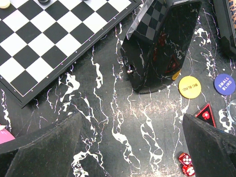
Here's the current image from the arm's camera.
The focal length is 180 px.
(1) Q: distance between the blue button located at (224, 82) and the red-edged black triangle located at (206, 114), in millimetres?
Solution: ~86 millimetres
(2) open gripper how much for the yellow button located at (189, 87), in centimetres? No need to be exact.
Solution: ~5 centimetres
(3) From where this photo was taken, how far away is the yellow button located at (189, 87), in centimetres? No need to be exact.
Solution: ~36 centimetres
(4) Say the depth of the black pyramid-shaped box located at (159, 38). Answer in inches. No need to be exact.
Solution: ~8 inches
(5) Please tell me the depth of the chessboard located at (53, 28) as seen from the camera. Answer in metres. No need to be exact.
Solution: ~0.34 metres
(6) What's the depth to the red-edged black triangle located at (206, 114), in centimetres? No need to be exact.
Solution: ~35 centimetres
